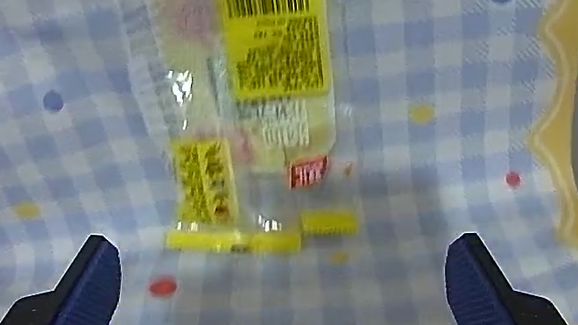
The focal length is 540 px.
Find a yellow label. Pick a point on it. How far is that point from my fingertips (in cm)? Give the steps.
Where the fingertips would meet: at (284, 254), depth ~ 12.9 cm
Yellow label: at (271, 5), depth ~ 25.0 cm
Forward = object depth - fingertip depth = 25.0 - 12.9 = 12.1 cm
Right of the fingertips ~ -0.5 cm
Down from the fingertips ~ -8.3 cm
Distance = sqrt(forward**2 + right**2 + down**2) = sqrt(12.1**2 + (-0.5)**2 + (-8.3)**2) = 14.7 cm
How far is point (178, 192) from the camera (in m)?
0.298
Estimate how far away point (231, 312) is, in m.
0.257
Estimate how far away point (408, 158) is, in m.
0.304
